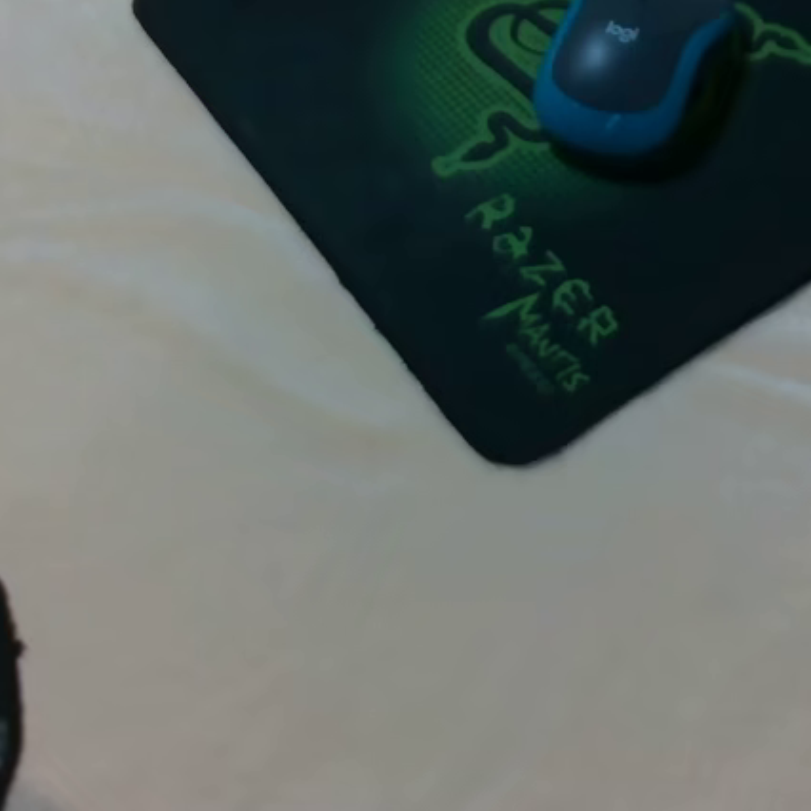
(1) Does pointing the jaws straight at the mouse require an upward or a downward shift in the gripper camera image? Tell me briefly.
Solution: Needs to go up.
(2) sideways offset the mouse vs gripper
Tell me briefly.
Solution: 7.8 centimeters to the right or so.
(3) What's the approach-axis offset to the mouse from the fingertips? Tell me briefly.
Solution: Something like 31.9 centimeters.
